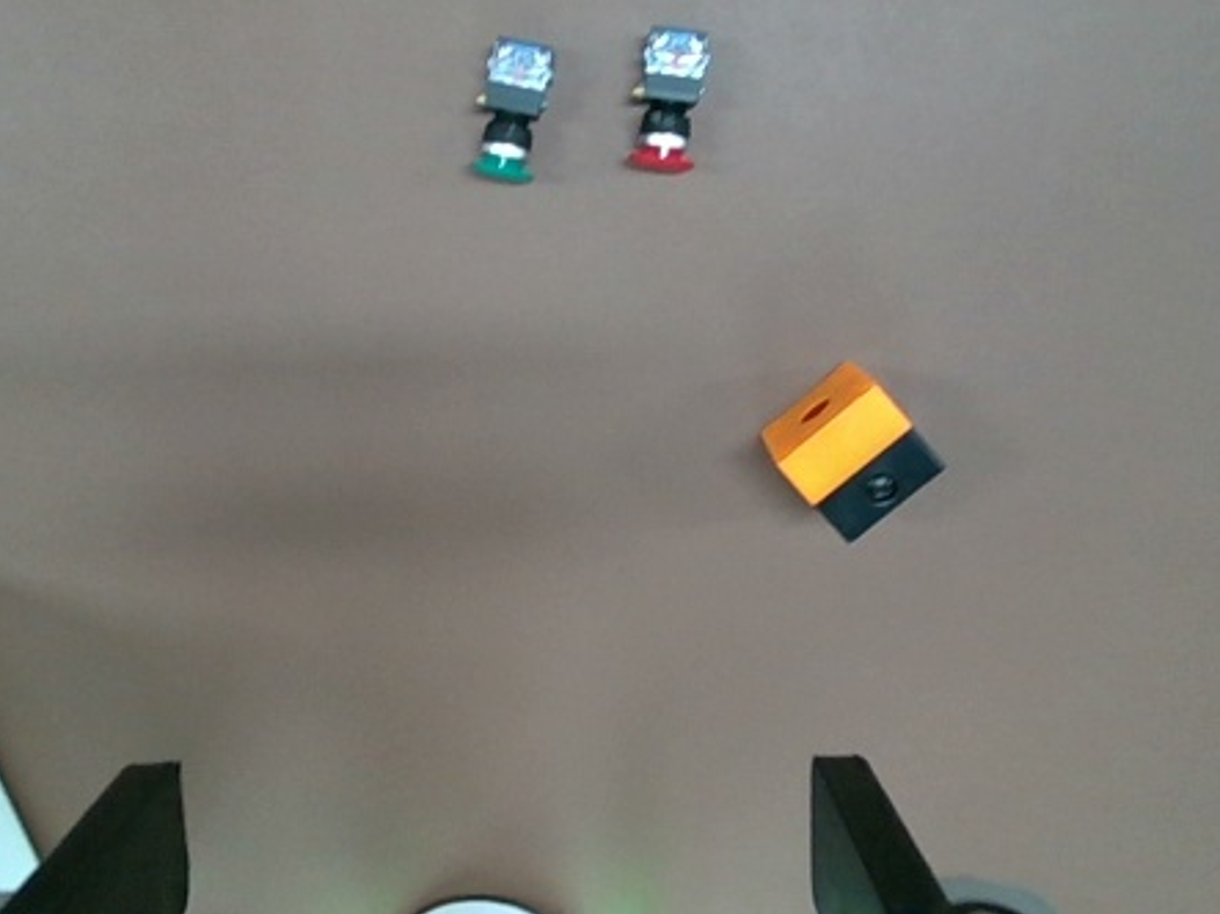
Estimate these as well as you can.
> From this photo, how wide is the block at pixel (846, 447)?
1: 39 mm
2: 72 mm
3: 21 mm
2: 72 mm
